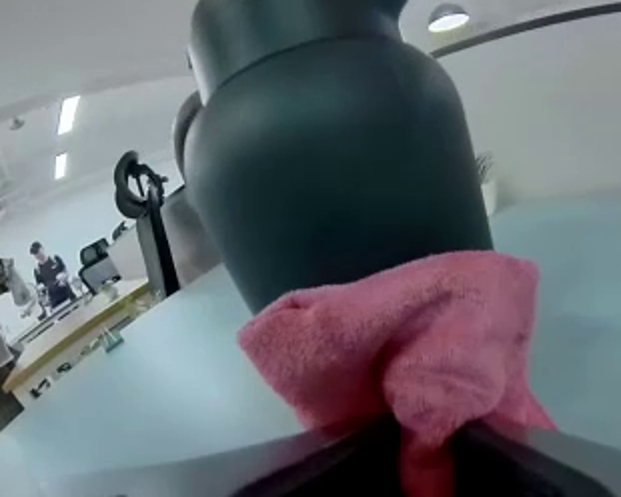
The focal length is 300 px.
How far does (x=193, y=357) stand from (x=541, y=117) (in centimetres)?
53.3

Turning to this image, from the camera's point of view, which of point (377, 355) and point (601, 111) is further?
point (601, 111)

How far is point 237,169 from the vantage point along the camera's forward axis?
10.6 centimetres

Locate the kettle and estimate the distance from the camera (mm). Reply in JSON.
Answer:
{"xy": [323, 141], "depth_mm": 92}

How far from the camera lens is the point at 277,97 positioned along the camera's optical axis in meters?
0.094

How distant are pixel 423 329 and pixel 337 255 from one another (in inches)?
1.50

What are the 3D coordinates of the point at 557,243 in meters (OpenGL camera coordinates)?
(0.234, 0.007, -0.223)

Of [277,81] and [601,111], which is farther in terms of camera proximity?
[601,111]

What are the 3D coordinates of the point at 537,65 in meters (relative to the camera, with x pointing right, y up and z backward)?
(0.269, 0.250, -0.279)

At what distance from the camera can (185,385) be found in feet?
0.986

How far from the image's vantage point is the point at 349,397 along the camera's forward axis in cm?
9.7

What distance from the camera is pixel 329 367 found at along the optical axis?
0.315ft

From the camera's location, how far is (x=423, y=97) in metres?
0.090

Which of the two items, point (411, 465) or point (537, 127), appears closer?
point (411, 465)

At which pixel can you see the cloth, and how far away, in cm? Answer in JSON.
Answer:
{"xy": [403, 341], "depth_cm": 9.3}

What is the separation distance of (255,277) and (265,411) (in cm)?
13.5

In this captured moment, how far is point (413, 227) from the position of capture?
0.319 ft

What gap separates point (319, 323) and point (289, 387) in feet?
0.078

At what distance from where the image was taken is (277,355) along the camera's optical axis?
0.328ft
